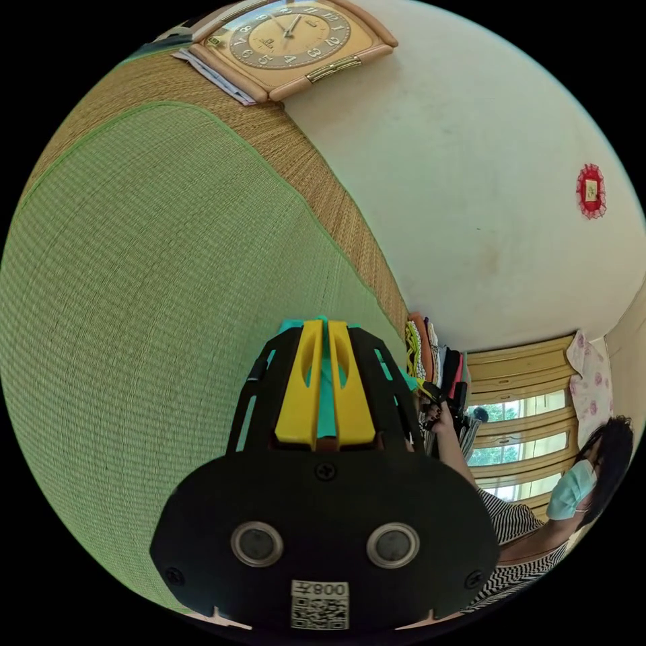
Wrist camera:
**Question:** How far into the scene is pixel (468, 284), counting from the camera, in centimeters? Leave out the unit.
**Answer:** 91.5

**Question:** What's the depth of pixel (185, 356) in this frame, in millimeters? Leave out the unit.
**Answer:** 181

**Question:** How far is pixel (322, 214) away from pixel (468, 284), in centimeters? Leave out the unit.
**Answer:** 96.9

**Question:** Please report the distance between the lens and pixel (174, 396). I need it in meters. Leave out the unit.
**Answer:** 0.163

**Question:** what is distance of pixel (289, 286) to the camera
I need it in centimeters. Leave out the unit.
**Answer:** 33.2

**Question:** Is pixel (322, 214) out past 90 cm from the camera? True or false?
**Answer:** False.

